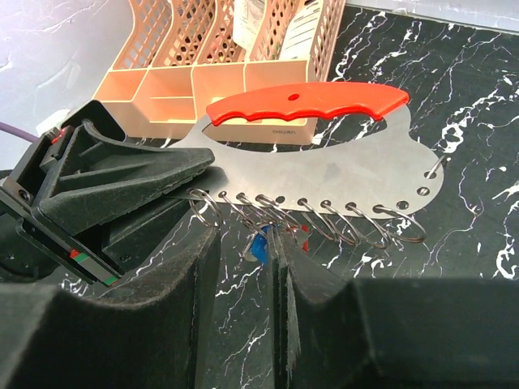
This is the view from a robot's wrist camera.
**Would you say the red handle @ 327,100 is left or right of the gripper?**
Right.

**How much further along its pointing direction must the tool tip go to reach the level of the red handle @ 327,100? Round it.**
0.06 m.

